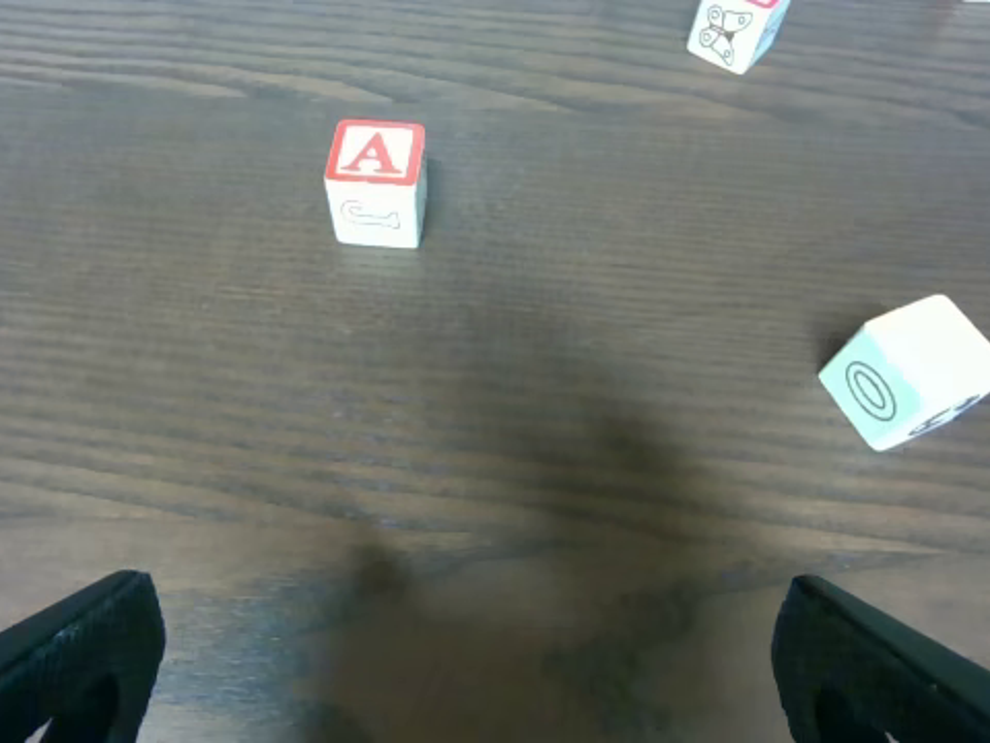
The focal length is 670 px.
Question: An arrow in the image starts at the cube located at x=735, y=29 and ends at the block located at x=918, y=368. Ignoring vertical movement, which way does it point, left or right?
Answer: Right

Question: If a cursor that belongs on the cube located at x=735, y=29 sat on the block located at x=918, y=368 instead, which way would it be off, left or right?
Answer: Right

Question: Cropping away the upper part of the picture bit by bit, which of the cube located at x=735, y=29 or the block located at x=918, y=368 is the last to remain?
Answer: The block

